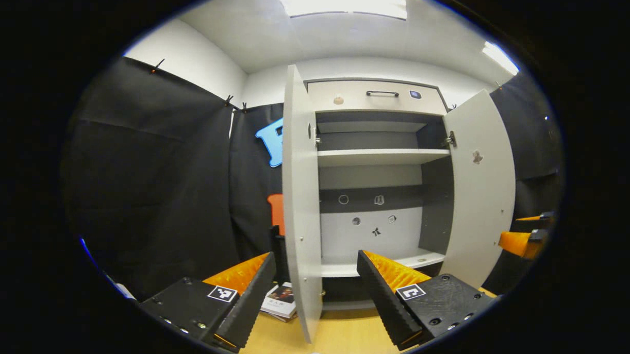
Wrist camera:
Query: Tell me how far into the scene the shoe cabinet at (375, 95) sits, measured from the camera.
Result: about 43.1cm
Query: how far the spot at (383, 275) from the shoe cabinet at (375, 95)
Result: about 52.2cm
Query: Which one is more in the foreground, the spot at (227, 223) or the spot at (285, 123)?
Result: the spot at (285, 123)
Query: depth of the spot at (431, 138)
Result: about 51.4cm
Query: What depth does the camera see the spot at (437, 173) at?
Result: about 49.7cm
